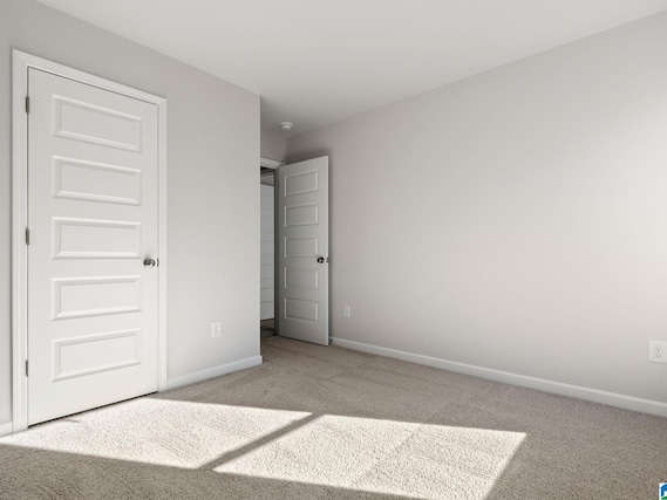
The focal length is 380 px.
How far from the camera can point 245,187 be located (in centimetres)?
349

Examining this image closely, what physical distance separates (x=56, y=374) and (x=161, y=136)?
1.76 meters

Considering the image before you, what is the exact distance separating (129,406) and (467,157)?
326 centimetres

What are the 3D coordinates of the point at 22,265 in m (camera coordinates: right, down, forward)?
(-1.82, 0.09, 2.20)

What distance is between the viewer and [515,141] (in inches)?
121

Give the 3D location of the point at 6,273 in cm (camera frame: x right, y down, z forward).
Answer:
(-187, 13, 215)

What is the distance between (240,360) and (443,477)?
213 centimetres

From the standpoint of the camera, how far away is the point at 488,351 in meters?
3.21

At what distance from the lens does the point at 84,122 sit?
2.46 metres

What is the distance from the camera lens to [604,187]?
265cm

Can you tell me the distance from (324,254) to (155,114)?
2.22 m

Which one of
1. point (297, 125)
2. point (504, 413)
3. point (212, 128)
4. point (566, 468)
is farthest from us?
point (297, 125)

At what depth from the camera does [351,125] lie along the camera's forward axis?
4.21 meters

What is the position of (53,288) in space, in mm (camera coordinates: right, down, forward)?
(-1731, 239, 2321)

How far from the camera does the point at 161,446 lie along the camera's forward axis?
2010mm

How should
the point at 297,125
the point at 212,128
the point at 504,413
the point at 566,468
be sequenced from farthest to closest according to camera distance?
the point at 297,125 → the point at 212,128 → the point at 504,413 → the point at 566,468

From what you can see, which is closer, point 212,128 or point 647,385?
point 647,385

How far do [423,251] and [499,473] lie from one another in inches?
83.4

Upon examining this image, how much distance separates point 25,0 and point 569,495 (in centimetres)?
383

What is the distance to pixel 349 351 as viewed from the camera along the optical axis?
4.03m

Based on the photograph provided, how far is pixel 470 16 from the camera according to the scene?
247 centimetres

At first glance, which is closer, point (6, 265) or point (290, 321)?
point (6, 265)
